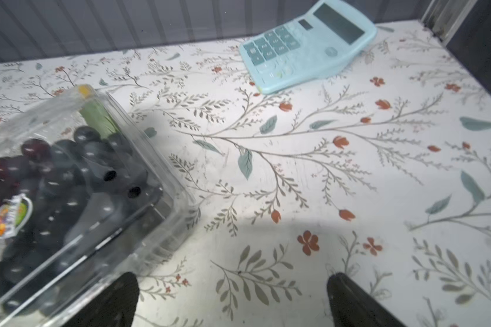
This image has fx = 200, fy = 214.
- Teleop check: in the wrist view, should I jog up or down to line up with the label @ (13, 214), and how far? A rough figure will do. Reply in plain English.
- Around 2 cm up, I think.
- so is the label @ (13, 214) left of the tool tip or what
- yes
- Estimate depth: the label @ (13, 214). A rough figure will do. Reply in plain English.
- It's about 11 cm away.
